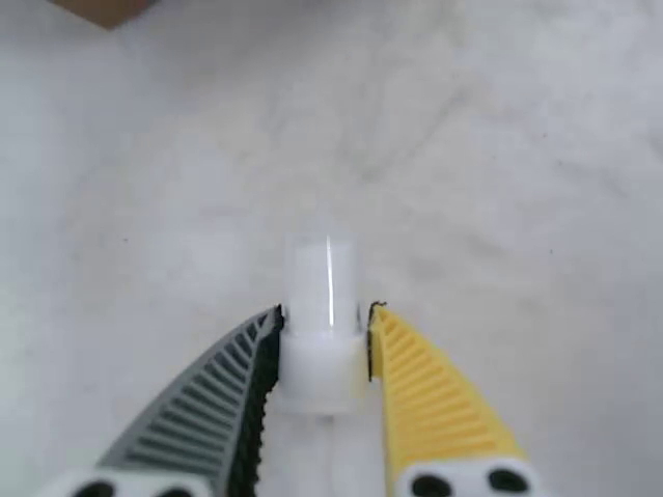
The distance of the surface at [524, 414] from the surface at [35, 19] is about 20.2 cm.
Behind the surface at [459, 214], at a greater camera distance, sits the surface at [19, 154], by 2.9 cm.
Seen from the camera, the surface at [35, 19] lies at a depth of 16.0 cm.
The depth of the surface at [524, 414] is 13.4 cm.
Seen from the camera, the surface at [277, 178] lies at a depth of 14.5 cm.
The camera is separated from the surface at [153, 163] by 15.4 cm.
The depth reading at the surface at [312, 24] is 14.0 cm.
